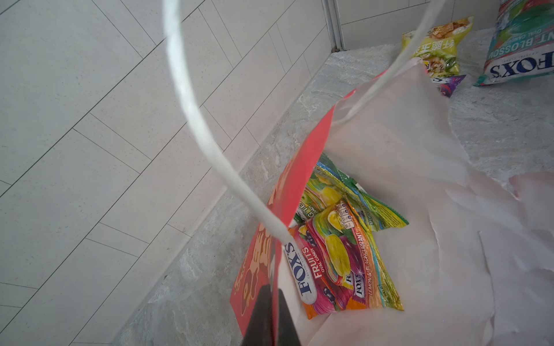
Comparing the surface at (146, 19) with the surface at (399, 31), the nearer to the camera is the surface at (146, 19).
The distance separating the surface at (399, 31) and the surface at (293, 308) is roughly 776 mm.
Measured from the camera, the surface at (293, 308) is 293 mm away.
The surface at (358, 181) lies at roughly 302 mm from the camera.
When the surface at (178, 205) and the surface at (244, 137) are compared by distance to the camera, the closer is the surface at (178, 205).
The surface at (209, 210) has a depth from the camera of 578 mm.
Measured in 3D, the distance from the surface at (146, 19) to the surface at (358, 181) is 486 mm.
